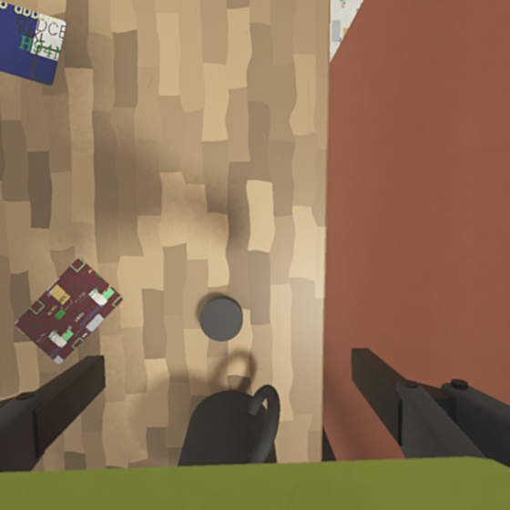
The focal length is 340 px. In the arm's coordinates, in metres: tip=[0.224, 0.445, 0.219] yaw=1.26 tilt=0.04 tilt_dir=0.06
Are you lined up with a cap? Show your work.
Cap: pixel (221, 319)
Where the gripper would land: (236, 291)
Offset right in the image ≈ -0.013 m
Offset up in the image ≈ -0.021 m
Image right, in the arm's axes = (cos(yaw), sin(yaw)) = (cos(1.26), sin(1.26)) = (0.306, 0.952)
Image up, in the arm's axes = (-sin(yaw), cos(yaw)) = (-0.952, 0.306)
Move = offset right × image right + offset up × image up = -0.013 × (0.306, 0.952) + (-0.021) × (-0.952, 0.306) = (0.016, -0.019) m
Target = tip + move = (0.224, 0.445) + (0.016, -0.019) = (0.240, 0.426) m
Length of the move = √(0.016² + (-0.019)²) = 0.025 m
Lined up (within 0.02 m)? 0.025 ≥ 0.02, so no
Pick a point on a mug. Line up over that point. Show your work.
Mug: pixel (233, 429)
Where the gripper would land: (236, 291)
Offset right in the image ≈ -0.005 m
Offset up in the image ≈ -0.094 m
Image right, in the arm's axes = (cos(yaw), sin(yaw)) = (cos(1.26), sin(1.26)) = (0.306, 0.952)
Image up, in the arm's axes = (-sin(yaw), cos(yaw)) = (-0.952, 0.306)
Move = offset right × image right + offset up × image up = -0.005 × (0.306, 0.952) + (-0.094) × (-0.952, 0.306) = (0.088, -0.034) m
Target = tip + move = (0.224, 0.445) + (0.088, -0.034) = (0.312, 0.411) m
Length of the move = √(0.088² + (-0.034)²) = 0.094 m
Lined up to begin with (within 0.02 m)? 0.094 ≥ 0.02, so no
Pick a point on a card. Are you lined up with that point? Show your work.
Card: pixel (68, 311)
Where the gripper would land: (236, 291)
Offset right in the image ≈ -0.151 m
Offset up in the image ≈ -0.013 m
Image right, in the arm's axes = (cos(yaw), sin(yaw)) = (cos(1.26), sin(1.26)) = (0.306, 0.952)
Image up, in the arm's axes = (-sin(yaw), cos(yaw)) = (-0.952, 0.306)
Move = offset right × image right + offset up × image up = -0.151 × (0.306, 0.952) + (-0.013) × (-0.952, 0.306) = (-0.034, -0.148) m
Target = tip + move = (0.224, 0.445) + (-0.034, -0.148) = (0.190, 0.297) m
Length of the move = √((-0.034)² + (-0.148)²) = 0.152 m
Lined up (within 0.02 m)? 0.152 ≥ 0.02, so no
